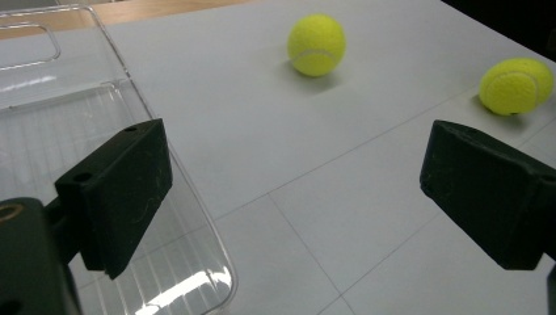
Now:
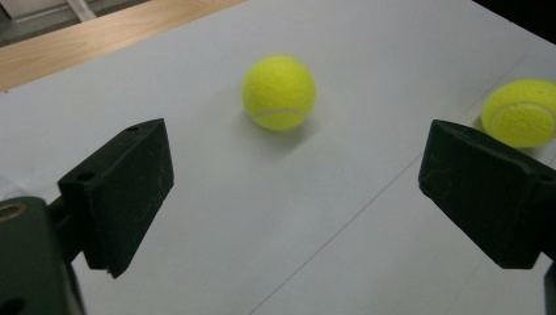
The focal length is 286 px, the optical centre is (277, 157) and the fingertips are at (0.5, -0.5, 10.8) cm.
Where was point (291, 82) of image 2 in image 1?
[329, 29]
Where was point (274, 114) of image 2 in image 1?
[313, 54]
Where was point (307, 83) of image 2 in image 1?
[341, 34]
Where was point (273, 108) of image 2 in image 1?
[313, 48]
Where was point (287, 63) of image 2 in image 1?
[327, 17]
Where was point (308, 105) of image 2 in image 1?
[340, 52]
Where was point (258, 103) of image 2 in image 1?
[302, 43]
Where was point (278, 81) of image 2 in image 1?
[319, 27]
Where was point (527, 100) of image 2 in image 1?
[515, 69]
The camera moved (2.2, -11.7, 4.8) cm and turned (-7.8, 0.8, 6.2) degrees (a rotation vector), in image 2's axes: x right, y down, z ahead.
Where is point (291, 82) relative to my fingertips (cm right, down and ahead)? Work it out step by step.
In image 1: (329, 29)
Lens distortion: small
With the camera's turn undone = (329, 29) rotated by (7.8, -0.8, -6.2) degrees = (311, -26)
Parallax in y = -26 − 82 = -108 px
Pixels from centre = -26 − 157 = -183 px
Depth = (focal length × move down − pixels from centre × move ahead) ÷ parallax = (286 × (-11.7) − (-183) × 4.8) ÷ (-108) = (-3346.2 − (-878.4)) ÷ (-108) = -2467.8 ÷ (-108) = 22.9 cm
Right of the camera = (x − centre x) × depth ÷ focal length = (291 − 277) × 22.9 ÷ 286 = 1.1 cm
Down from the camera = (y − centre y) × depth ÷ focal length = (82 − 157) × 22.9 ÷ 286 = -6.0 cm
Offset = (right, down, depth) − fingertips = (1.1, -6.0, 22.9) − (0.5, -0.5, 10.8) = (0.6, -5.5, 12.1) cm
Between the fingers? no
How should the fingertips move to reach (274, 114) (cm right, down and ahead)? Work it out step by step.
In image 1: (313, 54)
Lens distortion: small
With the camera's turn undone = (313, 54) rotated by (7.8, -0.8, -6.2) degrees = (297, 4)
Parallax in y = 4 − 114 = -110 px
Pixels from centre = 4 − 157 = -153 px
Depth = (focal length × move down − pixels from centre × move ahead) ÷ parallax = (286 × (-11.7) − (-153) × 4.8) ÷ (-110) = (-3346.2 − (-734.4)) ÷ (-110) = -2611.8 ÷ (-110) = 23.7 cm
Right of the camera = (x − centre x) × depth ÷ focal length = (274 − 277) × 23.7 ÷ 286 = -0.2 cm
Down from the camera = (y − centre y) × depth ÷ focal length = (114 − 157) × 23.7 ÷ 286 = -3.6 cm
Offset = (right, down, depth) − fingertips = (-0.2, -3.6, 23.7) − (0.5, -0.5, 10.8) = (-0.7, -3.1, 12.9) cm
Between the fingers? no
